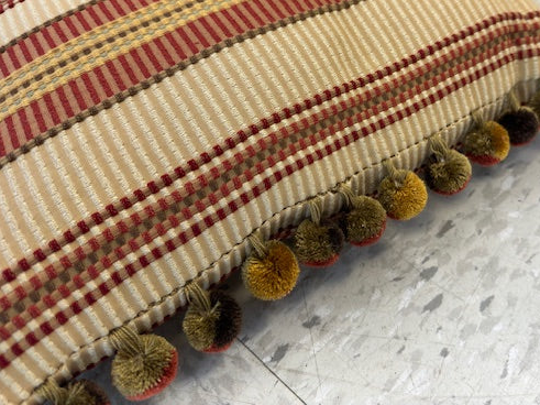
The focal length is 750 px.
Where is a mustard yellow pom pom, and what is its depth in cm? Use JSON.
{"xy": [271, 272], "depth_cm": 32.7}
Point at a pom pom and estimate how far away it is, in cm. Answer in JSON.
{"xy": [142, 363], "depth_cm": 29.9}
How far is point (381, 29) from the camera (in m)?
0.358
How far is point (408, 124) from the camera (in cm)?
35.8
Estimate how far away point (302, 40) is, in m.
0.340
